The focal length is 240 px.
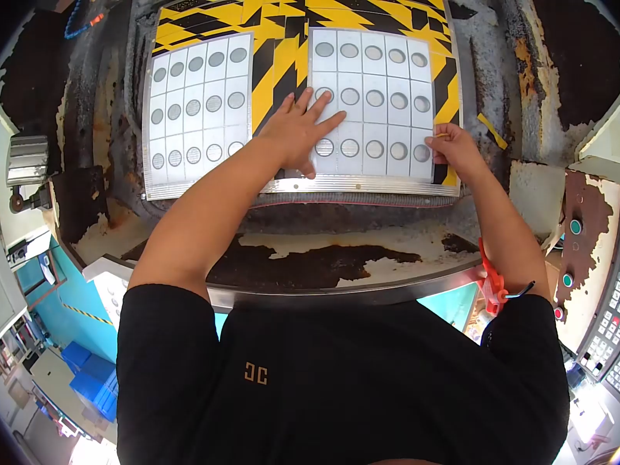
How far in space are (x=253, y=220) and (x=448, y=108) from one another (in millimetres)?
562

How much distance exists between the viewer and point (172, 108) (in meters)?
0.377

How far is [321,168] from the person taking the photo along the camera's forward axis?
0.425 metres

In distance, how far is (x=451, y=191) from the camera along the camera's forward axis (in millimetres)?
431

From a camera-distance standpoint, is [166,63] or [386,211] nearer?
[166,63]

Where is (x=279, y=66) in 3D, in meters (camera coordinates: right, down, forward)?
(-0.060, -0.304, 0.360)

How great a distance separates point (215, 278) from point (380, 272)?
30.6 centimetres

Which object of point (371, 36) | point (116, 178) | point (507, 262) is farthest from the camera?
point (116, 178)

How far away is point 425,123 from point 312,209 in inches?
14.26

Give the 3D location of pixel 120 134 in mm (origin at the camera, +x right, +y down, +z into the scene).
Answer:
(-628, -320, 552)

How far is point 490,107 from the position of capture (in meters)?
0.516

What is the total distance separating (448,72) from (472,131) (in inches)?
12.07

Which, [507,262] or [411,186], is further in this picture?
[411,186]

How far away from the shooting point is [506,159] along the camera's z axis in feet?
1.755

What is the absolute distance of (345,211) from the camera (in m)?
0.640

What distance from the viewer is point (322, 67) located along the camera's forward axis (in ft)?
1.184

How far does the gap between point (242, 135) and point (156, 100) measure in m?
0.226

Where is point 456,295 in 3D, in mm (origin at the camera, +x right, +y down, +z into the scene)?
(996, 433, 1372)

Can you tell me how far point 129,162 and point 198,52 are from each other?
0.453 m

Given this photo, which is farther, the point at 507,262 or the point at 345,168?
the point at 345,168

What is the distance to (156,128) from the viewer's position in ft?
1.275

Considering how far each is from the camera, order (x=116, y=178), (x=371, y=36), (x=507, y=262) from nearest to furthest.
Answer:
(x=507, y=262) → (x=371, y=36) → (x=116, y=178)

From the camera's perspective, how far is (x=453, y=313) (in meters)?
1.424
